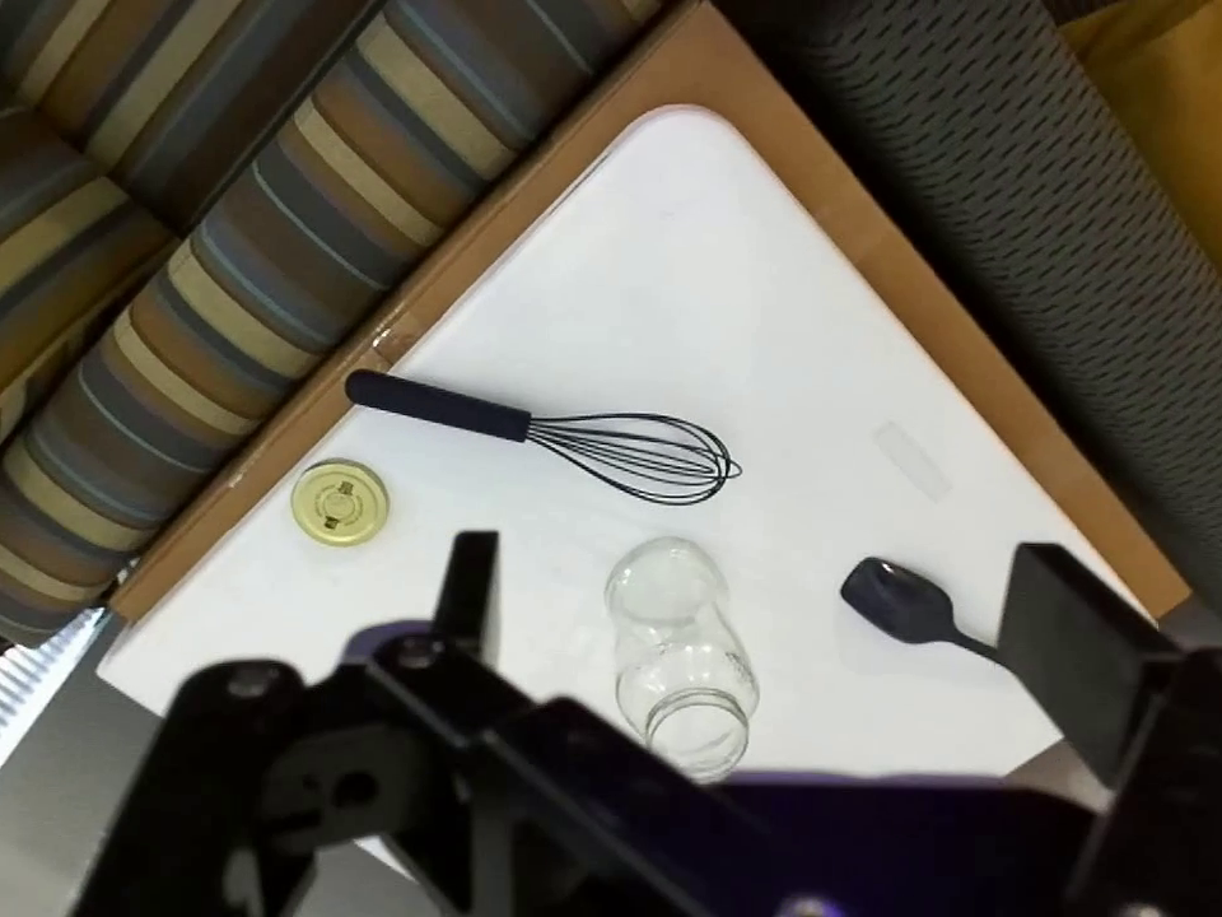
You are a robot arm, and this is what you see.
[request] Can you tell how far the gold lid is from the camera? [centimeters]
[reply] Approximately 66.0 cm.
[request] Can you tell how far the bottle is from the camera? [centimeters]
[reply] Approximately 56.4 cm.
[request] Can you tell how far the whisk is from the camera? [centimeters]
[reply] Approximately 61.7 cm.
[request] Is the gold lid more than 20 cm wide, edge to edge? Yes or no?
[reply] no
[request] Let me check the distance from the whisk @ x=500, y=418 to the bottle @ x=681, y=656. [centimeters]
[reply] About 19.3 cm apart.
